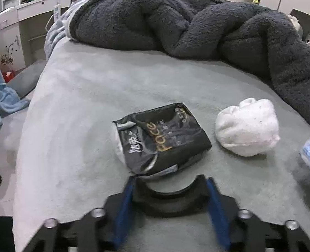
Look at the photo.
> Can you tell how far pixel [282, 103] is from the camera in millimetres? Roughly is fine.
243 mm
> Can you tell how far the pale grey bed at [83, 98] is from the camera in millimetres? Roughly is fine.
199 mm
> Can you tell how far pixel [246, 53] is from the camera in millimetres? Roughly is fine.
288 mm
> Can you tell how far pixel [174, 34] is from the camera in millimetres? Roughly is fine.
309 mm
